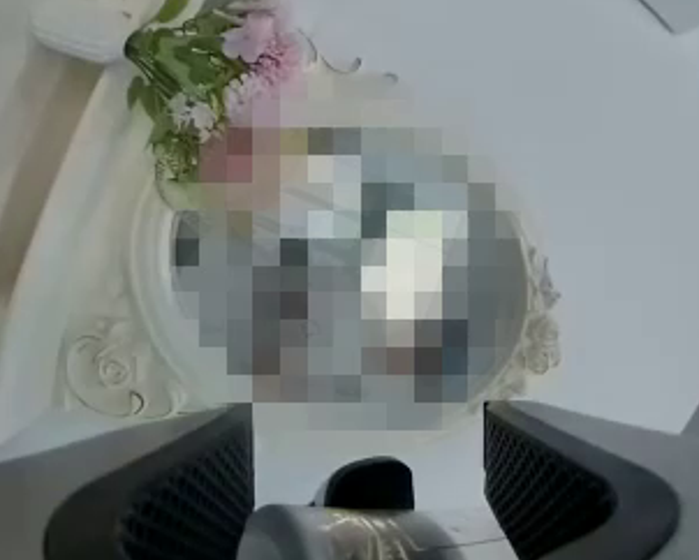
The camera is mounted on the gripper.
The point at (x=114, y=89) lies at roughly 0.320 m from the camera.
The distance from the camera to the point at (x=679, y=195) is 0.662 m.
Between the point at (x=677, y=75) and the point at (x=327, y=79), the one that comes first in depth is the point at (x=327, y=79).
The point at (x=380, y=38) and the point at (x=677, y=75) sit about 0.916 m from each other.
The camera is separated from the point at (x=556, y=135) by 0.560 m.
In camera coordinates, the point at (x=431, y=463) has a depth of 0.554 m.
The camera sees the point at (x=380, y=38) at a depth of 0.471 m.
